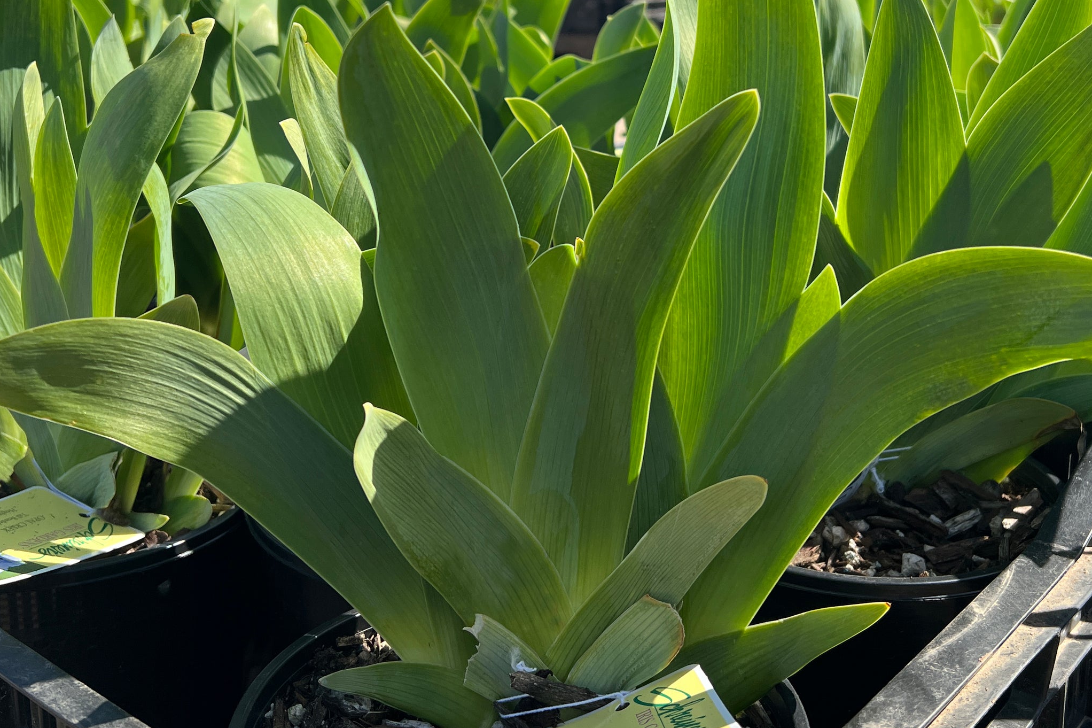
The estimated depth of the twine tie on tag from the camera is 42 centimetres.
